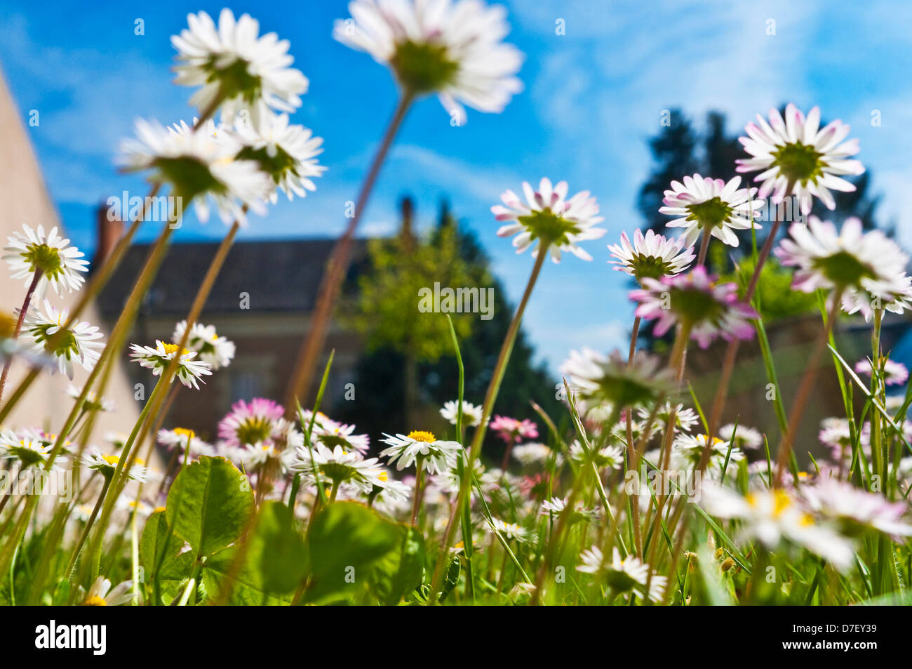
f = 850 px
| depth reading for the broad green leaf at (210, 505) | 184 mm |
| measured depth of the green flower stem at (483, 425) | 175 mm |
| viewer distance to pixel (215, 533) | 184 mm |
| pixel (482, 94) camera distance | 171 mm |
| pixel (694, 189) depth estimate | 184 mm |
